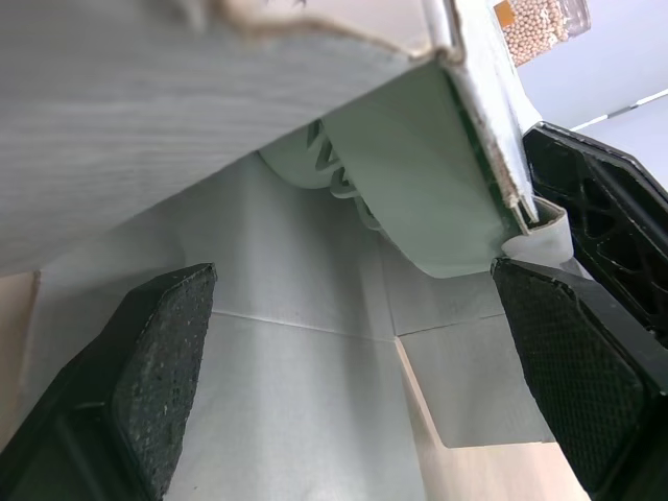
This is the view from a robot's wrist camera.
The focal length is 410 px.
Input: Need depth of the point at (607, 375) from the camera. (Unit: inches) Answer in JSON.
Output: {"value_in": 2.4}
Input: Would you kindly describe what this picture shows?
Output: A close-up view shows two gripper fingers near a pale green object with rounded edges, a creased grey surface beneath it, a blurry pale edge in the foreground and a clear container of small beads at the top right.
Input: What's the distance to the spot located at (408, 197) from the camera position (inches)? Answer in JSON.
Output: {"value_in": 3.6}
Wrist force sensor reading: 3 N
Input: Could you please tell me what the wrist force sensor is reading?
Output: The wrist force sensor is reading 3 N.
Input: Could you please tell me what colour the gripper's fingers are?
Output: The gripper's fingers are black.
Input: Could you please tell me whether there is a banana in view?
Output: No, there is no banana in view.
